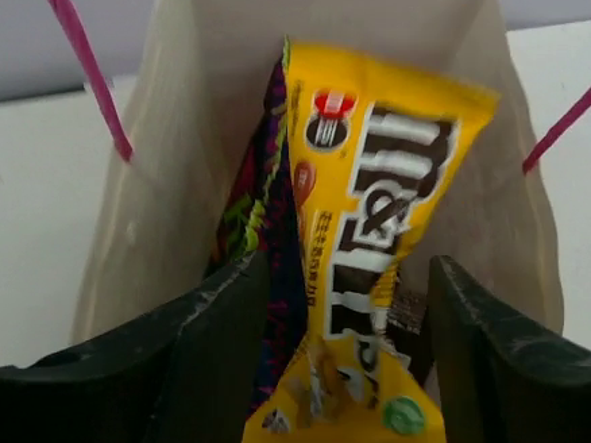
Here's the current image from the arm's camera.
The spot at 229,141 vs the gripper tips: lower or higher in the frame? higher
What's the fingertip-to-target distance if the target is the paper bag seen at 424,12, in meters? about 0.108 meters
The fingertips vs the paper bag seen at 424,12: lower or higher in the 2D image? lower
